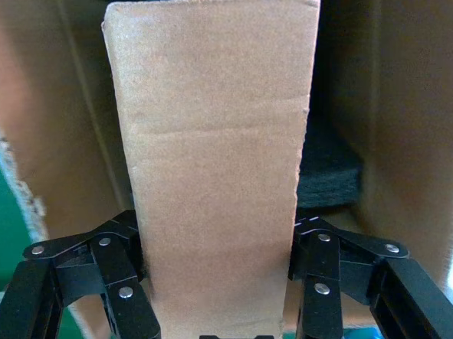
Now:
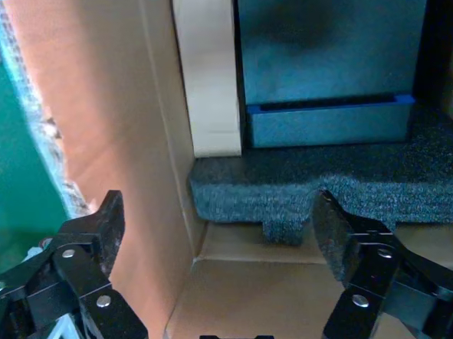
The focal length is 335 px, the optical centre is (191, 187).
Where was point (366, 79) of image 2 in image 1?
hidden
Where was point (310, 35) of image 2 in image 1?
hidden
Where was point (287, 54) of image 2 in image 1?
hidden
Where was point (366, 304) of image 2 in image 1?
on the gripper
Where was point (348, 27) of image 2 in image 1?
hidden
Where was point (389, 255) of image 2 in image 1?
on the gripper
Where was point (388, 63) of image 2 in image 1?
hidden
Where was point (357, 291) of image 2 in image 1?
on the gripper
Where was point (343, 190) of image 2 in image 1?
hidden
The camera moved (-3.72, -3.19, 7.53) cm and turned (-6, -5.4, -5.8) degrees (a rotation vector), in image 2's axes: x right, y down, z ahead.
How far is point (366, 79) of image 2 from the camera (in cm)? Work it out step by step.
Same point in image 1: hidden, so can't triangulate
Depth ≈ 33.4 cm
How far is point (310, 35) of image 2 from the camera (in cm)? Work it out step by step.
Same point in image 1: hidden, so can't triangulate
Depth ≈ 32.4 cm
